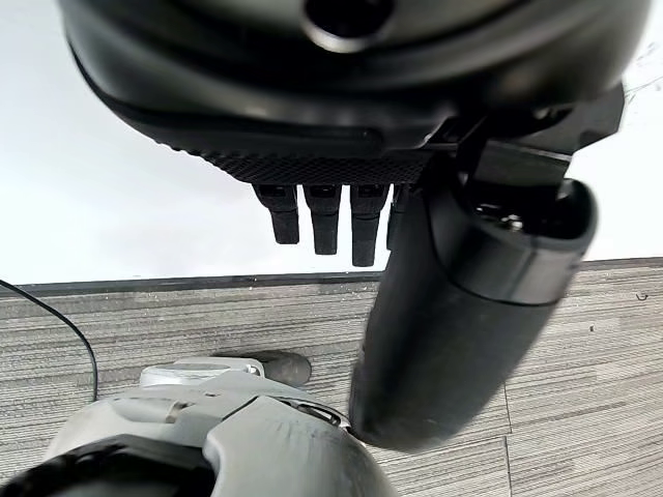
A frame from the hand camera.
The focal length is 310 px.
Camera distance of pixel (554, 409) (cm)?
61 centimeters
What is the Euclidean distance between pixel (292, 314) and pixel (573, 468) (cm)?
62 centimeters
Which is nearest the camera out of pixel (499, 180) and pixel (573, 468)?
pixel (499, 180)
